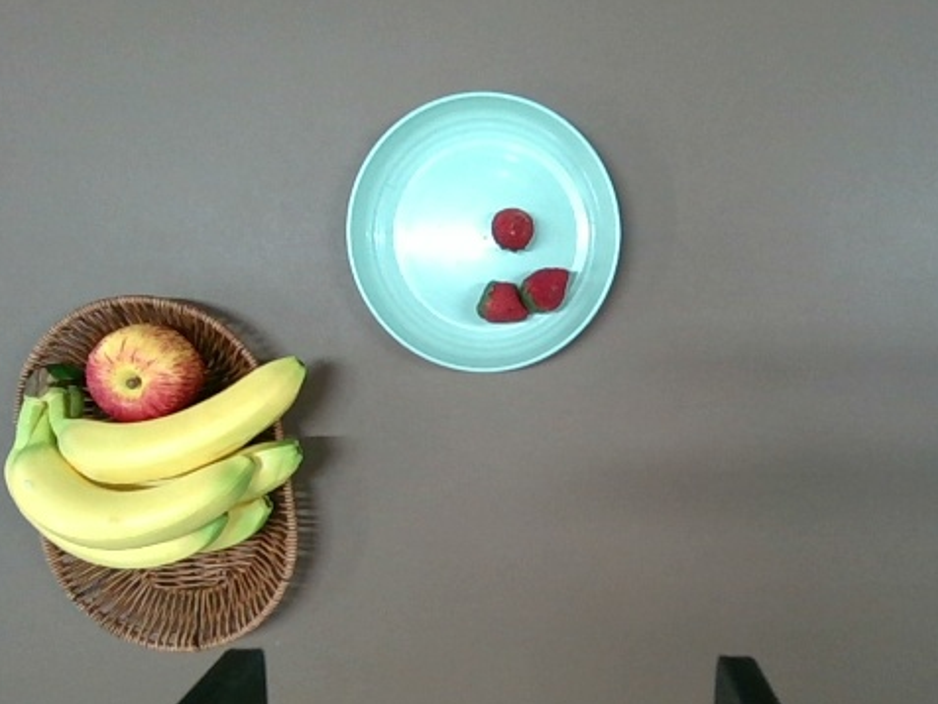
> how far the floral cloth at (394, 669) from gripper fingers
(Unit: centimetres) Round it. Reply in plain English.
No floral cloth in view, so I can't say.
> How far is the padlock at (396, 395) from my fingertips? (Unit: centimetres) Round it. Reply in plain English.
I don't see a padlock.
